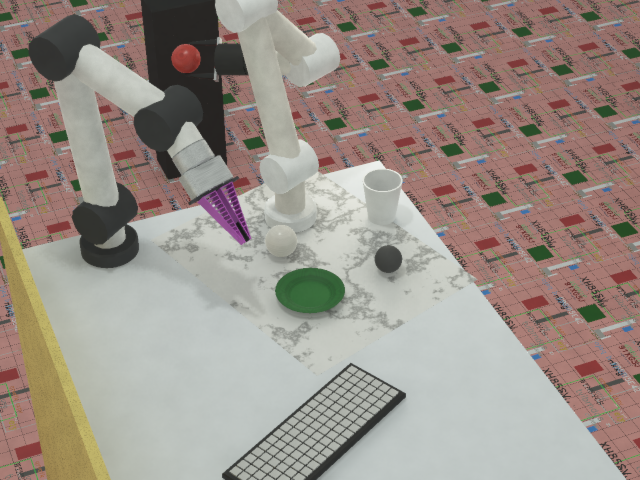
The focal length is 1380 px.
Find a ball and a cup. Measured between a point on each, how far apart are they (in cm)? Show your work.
Ball: at (281, 240), depth ≈ 282.5 cm
Cup: at (382, 195), depth ≈ 288.7 cm
Gap across the image ≈ 23.0 cm
Depth gap = 288.7 − 282.5 = 6.2 cm
Distance = √(gap across the image² + depth gap²) = √(23.0² + 6.2²) = 23.8 cm
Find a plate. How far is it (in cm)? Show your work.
Location: (310, 290)
Edge pixels: (275, 290), (344, 290)
Size in pixels = 344 − 275 = 69 px
Physical size ≈ 13.8 cm
Distance from the camera = focal length × physical size / size in pixels = 1380 × 13.8 / 69 = 276.0 cm
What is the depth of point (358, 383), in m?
2.55
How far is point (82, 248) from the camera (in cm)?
284.7
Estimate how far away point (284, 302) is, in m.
2.74
